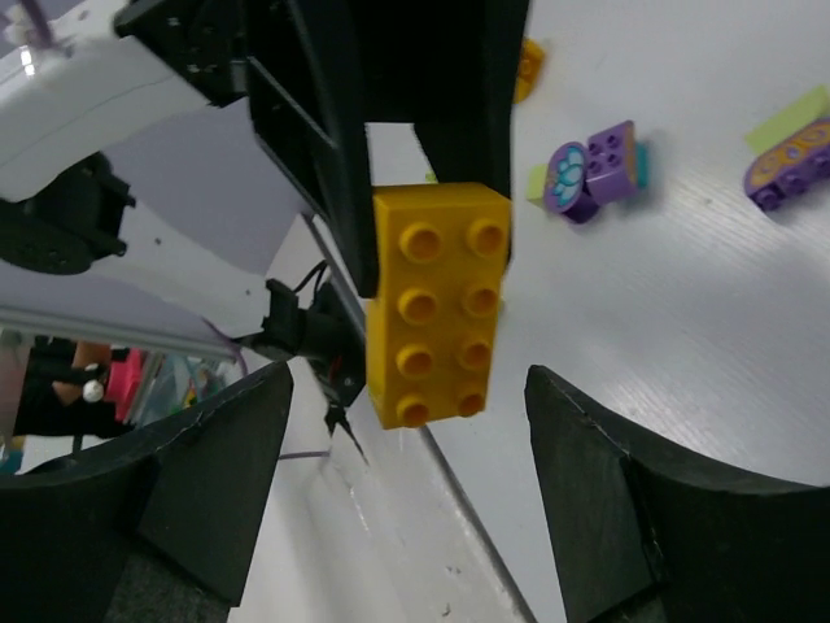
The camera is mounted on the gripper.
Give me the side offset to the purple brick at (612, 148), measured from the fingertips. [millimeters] right by 146 mm
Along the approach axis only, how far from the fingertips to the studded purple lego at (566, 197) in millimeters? 258 mm
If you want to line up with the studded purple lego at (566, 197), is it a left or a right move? right
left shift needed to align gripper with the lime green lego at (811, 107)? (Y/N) N
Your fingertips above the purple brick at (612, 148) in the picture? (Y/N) N
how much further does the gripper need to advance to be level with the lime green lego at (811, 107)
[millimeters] 199 mm
